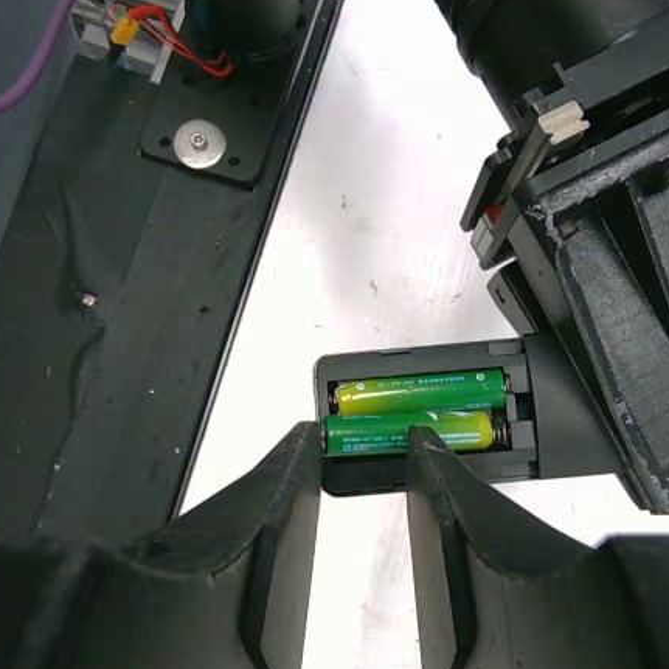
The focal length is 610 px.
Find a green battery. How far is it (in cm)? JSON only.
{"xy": [458, 390], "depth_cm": 15.7}
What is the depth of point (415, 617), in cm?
32.5
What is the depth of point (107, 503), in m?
0.32
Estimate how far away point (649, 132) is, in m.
0.14
